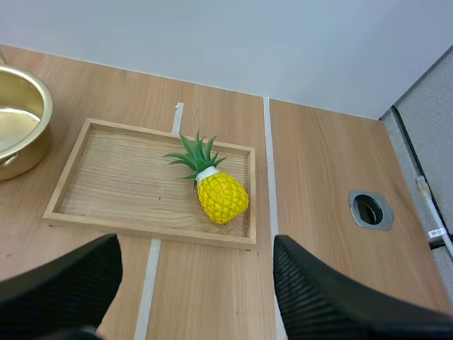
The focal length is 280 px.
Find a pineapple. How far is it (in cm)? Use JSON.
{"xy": [224, 198], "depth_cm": 34.0}
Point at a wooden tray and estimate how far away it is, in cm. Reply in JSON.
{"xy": [118, 187], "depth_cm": 37.4}
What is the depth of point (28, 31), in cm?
44.8
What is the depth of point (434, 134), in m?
0.473
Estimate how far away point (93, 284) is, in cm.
9.4
